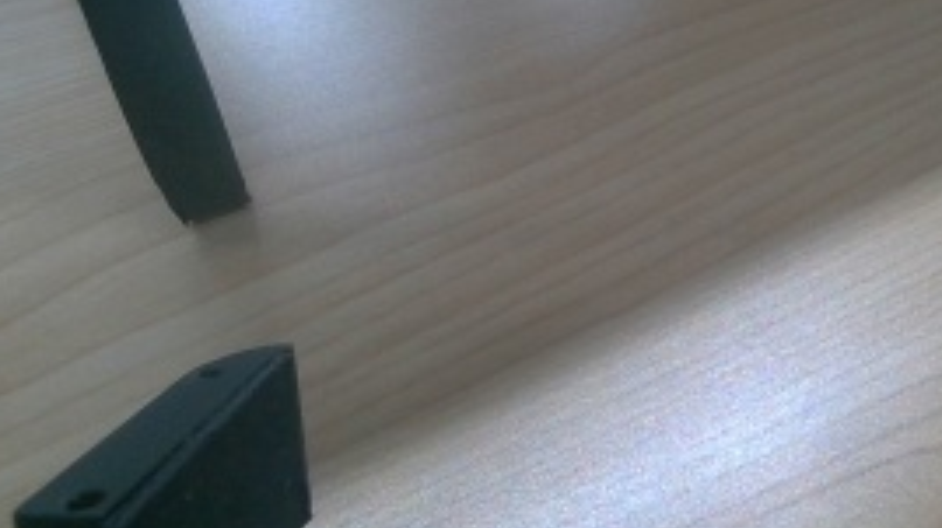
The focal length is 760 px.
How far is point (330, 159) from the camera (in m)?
0.17
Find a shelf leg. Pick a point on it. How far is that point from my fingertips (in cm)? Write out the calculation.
Where the fingertips would meet: at (628, 383), depth ≈ 11.4 cm
Shelf leg: at (152, 61), depth ≈ 12.4 cm
Forward = object depth - fingertip depth = 12.4 - 11.4 = 1.0 cm
Right of the fingertips ≈ -7.7 cm
Down from the fingertips ≈ -5.2 cm
Total distance = sqrt(forward^2 + right^2 + down^2) = sqrt(1.0^2 + (-7.7)^2 + (-5.2)^2) = 9.3 cm
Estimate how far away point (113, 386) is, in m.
0.13
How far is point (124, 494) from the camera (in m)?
0.06
